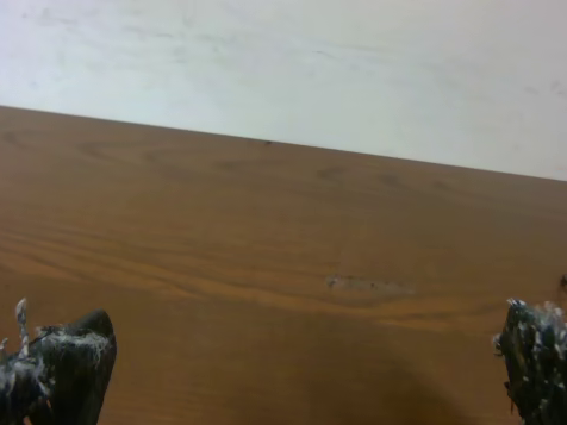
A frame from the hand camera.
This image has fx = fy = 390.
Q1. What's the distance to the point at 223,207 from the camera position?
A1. About 43.7 cm from the camera.

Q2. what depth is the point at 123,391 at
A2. 25.1 cm, roughly.

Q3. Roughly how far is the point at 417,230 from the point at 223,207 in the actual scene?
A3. The distance is about 22.1 cm.

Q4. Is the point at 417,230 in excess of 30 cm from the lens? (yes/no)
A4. yes

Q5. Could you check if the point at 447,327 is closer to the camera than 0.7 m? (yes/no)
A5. yes

